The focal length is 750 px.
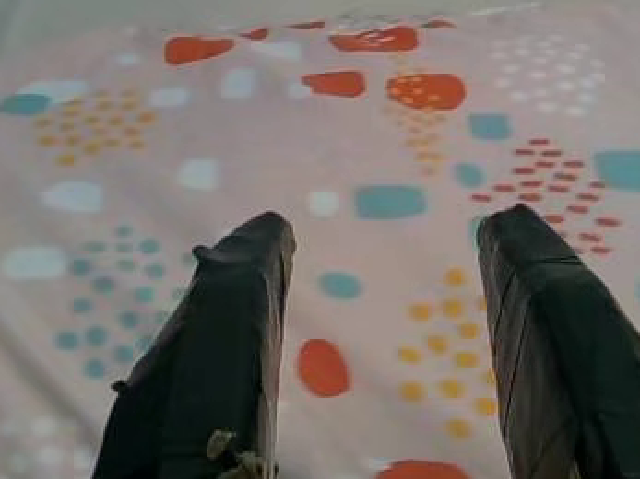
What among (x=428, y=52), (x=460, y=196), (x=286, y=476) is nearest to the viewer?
(x=286, y=476)

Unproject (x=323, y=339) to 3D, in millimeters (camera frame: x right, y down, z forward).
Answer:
(1, 36, 280)

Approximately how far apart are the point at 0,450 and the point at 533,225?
23.1 cm

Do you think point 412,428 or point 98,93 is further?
point 98,93

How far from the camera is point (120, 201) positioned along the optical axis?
31.1cm

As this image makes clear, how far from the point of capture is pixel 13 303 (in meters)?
0.287

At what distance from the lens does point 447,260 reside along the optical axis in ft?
0.974

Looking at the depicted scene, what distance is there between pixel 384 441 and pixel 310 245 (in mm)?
77

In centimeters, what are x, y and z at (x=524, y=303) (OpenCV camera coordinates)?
(2.2, 0.7, 8.3)

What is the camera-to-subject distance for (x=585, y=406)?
6.8 cm

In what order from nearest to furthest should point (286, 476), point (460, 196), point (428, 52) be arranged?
point (286, 476) < point (460, 196) < point (428, 52)

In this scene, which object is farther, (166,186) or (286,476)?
(166,186)

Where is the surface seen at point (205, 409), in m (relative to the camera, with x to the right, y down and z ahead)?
(-0.010, 0.015, 0.068)

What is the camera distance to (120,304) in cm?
28.5

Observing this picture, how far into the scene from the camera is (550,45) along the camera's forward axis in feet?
1.183

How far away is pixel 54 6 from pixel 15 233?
47.4cm

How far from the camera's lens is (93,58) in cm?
38.1

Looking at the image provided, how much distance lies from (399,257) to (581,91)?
0.417 ft

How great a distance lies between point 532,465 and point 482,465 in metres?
0.193

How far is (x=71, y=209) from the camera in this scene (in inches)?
12.23

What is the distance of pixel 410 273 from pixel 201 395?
0.229 meters

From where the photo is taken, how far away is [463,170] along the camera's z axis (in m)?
0.320

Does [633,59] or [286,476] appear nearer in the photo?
[286,476]
